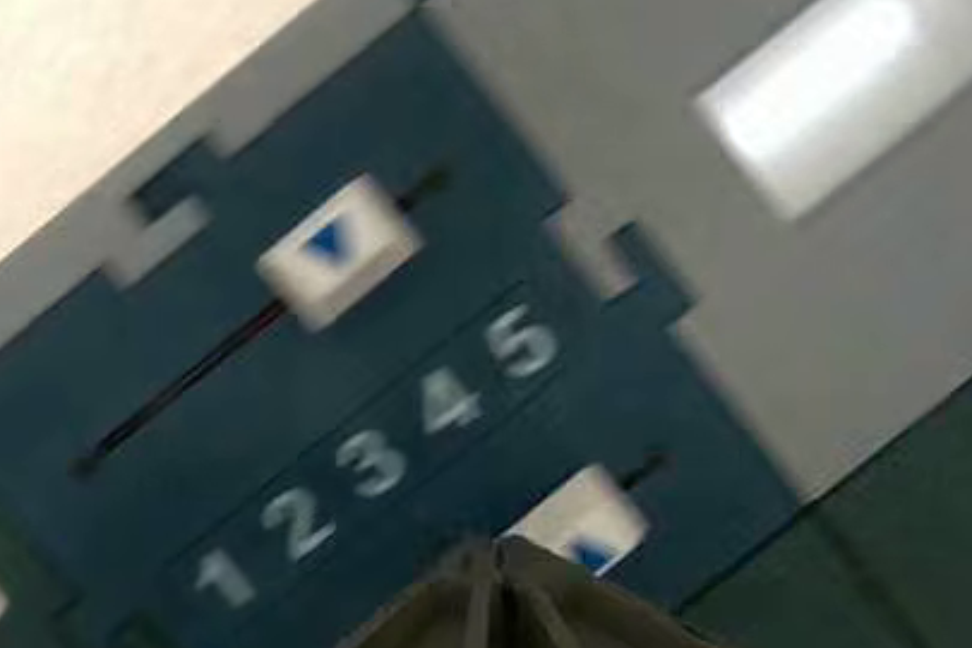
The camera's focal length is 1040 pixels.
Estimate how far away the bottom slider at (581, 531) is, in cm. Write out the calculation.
Physical size: about 1.4 cm
Edges: (551, 495), (611, 567)
Size in the image = sqrt((611 - 551)^2 + (567 - 495)^2) = 94 px
Depth = focal length * physical size / size in the image = 1040 * 1.4 / 94 = 15.5 cm
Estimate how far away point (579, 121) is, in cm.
15.9
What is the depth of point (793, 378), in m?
0.163
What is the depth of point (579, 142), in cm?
16.0
